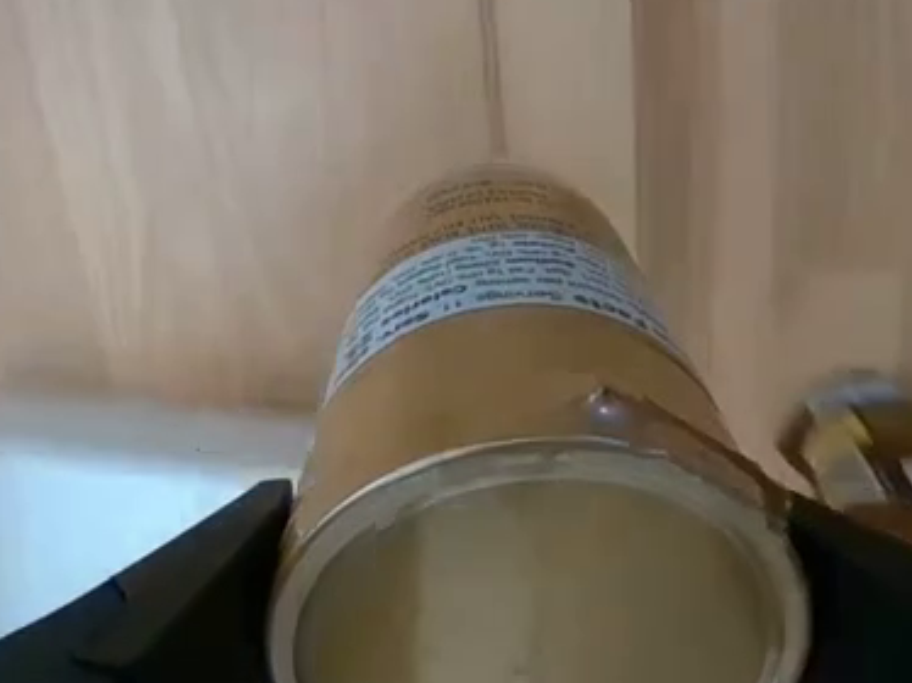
side offset from the gripper to the white tray seen at (x=20, y=518) = Left by 0.166 m
the tan spice jar seen at (x=535, y=530) distance to camera = 0.081 m
approach-axis distance from fingertips to the white tray seen at (x=20, y=518) = 0.159 m
